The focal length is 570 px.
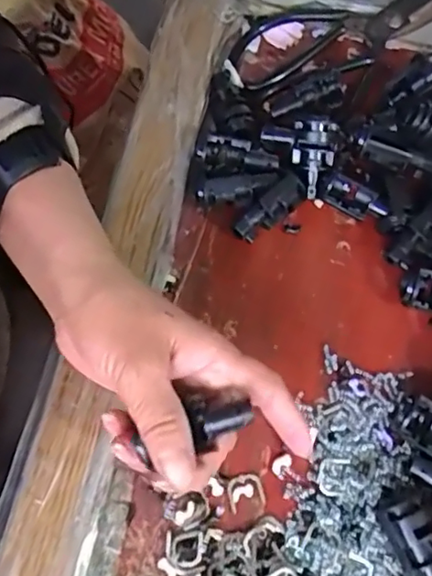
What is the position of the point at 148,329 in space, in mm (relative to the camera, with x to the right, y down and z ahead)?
(-29, 18, 253)

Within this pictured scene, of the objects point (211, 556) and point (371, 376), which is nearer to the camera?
point (211, 556)

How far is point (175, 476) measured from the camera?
245 millimetres

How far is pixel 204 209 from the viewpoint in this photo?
14.31 inches

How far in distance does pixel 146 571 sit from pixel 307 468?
3.78 inches

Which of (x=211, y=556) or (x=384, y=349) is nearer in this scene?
(x=211, y=556)

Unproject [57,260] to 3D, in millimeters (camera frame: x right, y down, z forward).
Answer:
(-73, -13, 265)

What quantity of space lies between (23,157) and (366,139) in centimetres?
20.1

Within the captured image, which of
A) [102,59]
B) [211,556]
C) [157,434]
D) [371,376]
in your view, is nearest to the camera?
[157,434]

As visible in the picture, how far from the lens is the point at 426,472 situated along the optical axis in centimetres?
30.6

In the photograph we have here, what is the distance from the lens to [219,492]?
31.4 centimetres

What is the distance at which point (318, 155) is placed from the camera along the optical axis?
1.157 ft

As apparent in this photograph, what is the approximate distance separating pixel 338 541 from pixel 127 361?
15.0 centimetres

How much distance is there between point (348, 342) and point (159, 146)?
17.1 cm

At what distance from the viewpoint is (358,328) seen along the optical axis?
347 mm

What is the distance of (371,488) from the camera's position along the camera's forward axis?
31.1 cm

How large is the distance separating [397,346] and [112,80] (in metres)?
0.62

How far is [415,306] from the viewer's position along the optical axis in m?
0.34

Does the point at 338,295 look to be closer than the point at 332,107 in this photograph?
Yes

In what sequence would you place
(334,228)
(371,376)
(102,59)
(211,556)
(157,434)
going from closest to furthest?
(157,434) → (211,556) → (371,376) → (334,228) → (102,59)

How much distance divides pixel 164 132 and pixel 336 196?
12.1cm

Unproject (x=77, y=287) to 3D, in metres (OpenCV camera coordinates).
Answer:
(-0.062, -0.001, 0.259)

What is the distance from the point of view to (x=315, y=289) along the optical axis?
355 mm
